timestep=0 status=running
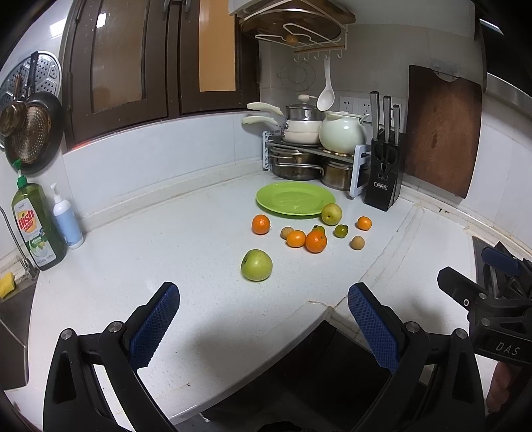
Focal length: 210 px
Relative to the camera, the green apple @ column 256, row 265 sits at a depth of 308 mm.
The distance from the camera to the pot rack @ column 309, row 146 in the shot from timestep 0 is 658 mm.
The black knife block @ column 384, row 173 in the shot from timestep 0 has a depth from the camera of 497 mm.
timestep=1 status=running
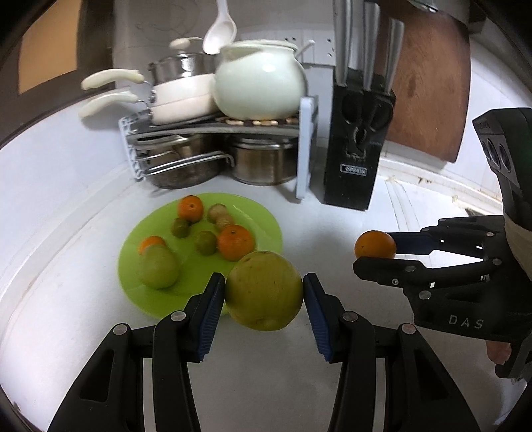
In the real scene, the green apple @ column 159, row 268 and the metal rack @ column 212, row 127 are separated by 226 mm, point to point.
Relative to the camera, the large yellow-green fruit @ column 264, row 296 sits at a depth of 104 mm.
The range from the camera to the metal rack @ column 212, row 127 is 292 mm.
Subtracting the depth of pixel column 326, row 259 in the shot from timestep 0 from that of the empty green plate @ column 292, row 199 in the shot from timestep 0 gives 216 mm.
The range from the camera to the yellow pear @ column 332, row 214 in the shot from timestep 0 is 447 mm.
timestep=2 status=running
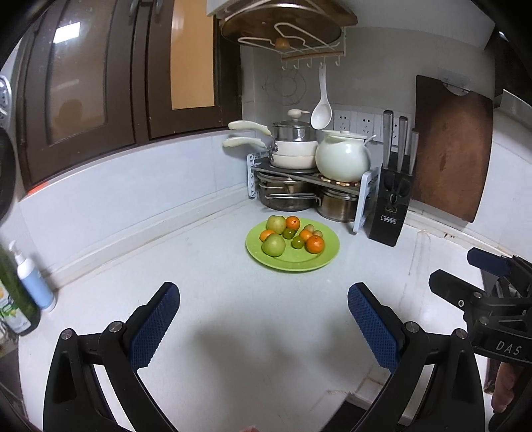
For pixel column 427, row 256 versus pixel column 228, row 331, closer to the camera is pixel column 228, row 331.
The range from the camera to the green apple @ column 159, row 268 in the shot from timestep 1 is 189 mm.
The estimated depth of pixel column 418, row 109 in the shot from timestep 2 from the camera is 392 mm.
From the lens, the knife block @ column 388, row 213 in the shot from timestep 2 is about 454 mm away.
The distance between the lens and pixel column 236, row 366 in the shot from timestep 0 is 202 mm.
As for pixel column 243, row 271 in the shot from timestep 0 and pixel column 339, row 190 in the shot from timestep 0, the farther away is pixel column 339, row 190 in the shot from timestep 0.
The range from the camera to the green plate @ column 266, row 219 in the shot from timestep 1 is 283 mm.
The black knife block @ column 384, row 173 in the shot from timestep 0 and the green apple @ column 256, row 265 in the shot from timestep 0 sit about 454 mm from each other.
